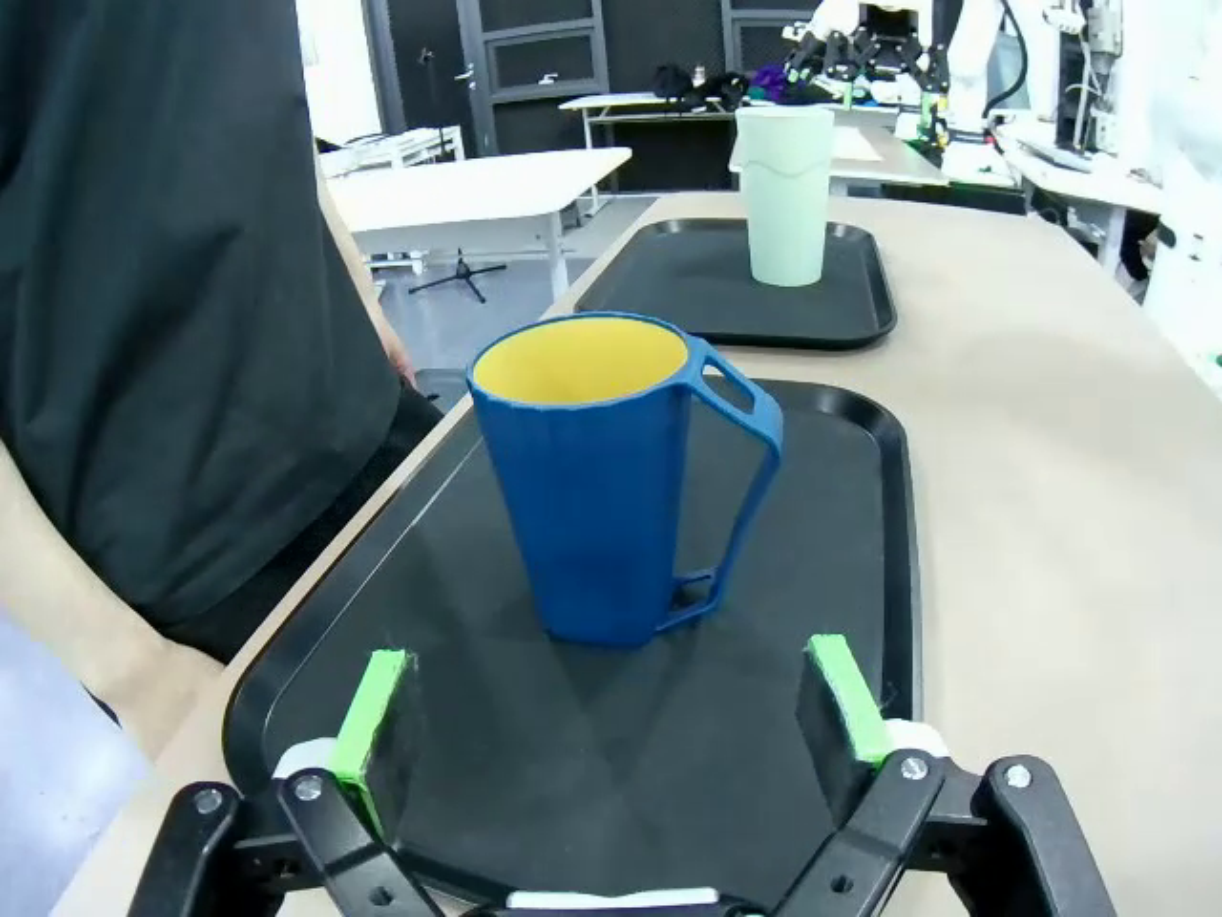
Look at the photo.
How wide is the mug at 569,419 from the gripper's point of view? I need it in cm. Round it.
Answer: 10
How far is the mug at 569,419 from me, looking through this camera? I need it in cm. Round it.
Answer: 21
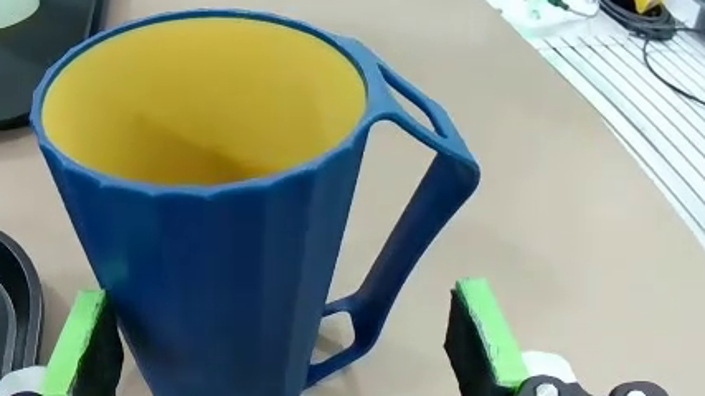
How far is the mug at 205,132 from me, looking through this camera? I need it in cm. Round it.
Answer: 18
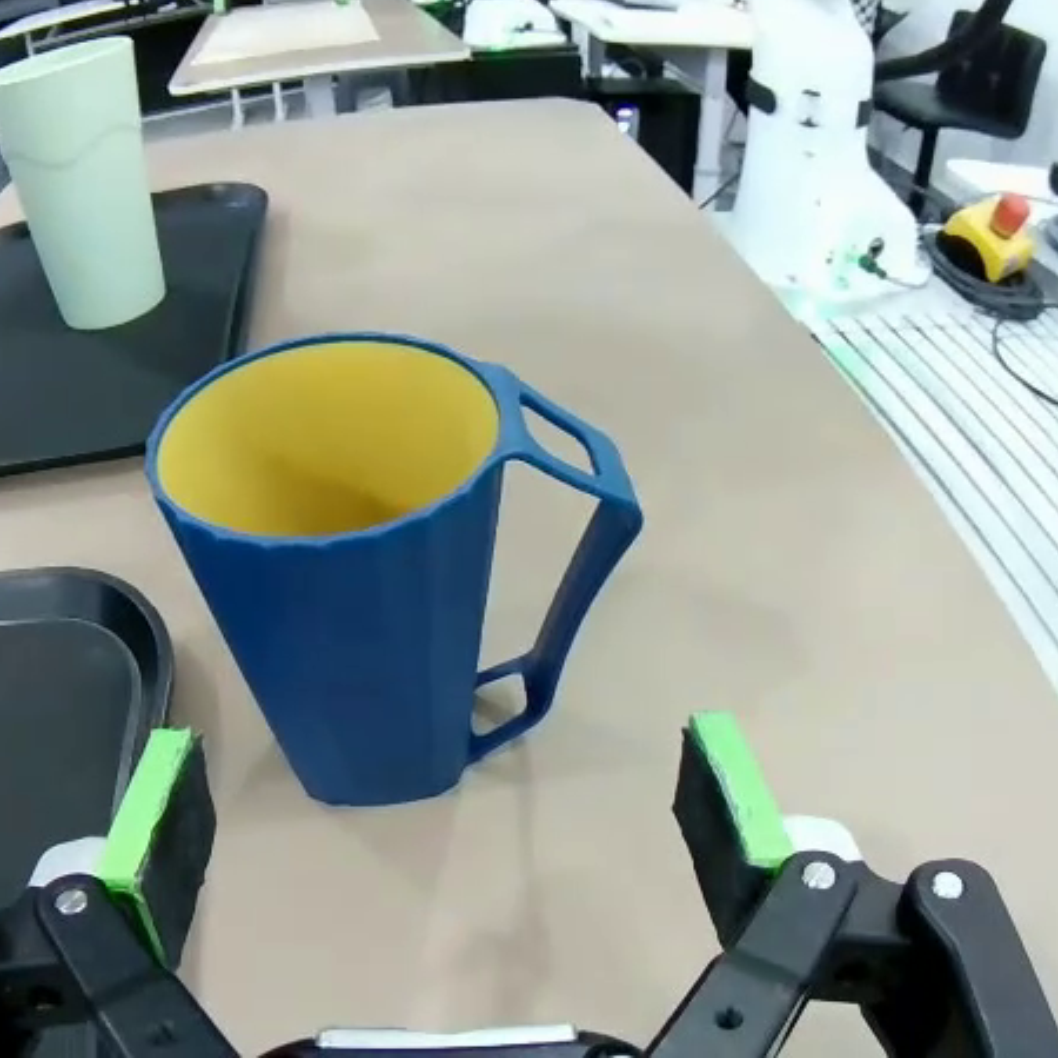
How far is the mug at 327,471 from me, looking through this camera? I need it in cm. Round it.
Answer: 23
